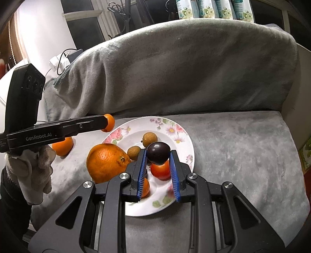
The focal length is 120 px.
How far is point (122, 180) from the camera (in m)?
0.072
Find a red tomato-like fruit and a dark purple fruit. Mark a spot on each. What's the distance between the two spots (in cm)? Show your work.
Red tomato-like fruit: pixel (161, 171), depth: about 15.3 cm
Dark purple fruit: pixel (158, 152), depth: about 11.0 cm
Offset across the image: about 3.7 cm
Depth offset = 15.3 - 11.0 = 4.3 cm
Straight-line distance = sqrt(offset across the image^2 + depth offset^2) = sqrt(3.7^2 + 4.3^2) = 5.7 cm
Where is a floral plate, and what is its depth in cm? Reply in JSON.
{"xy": [185, 143], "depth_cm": 17.5}
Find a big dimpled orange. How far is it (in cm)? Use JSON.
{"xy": [106, 162], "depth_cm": 14.2}
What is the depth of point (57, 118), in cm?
36.8
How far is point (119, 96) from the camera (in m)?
0.260
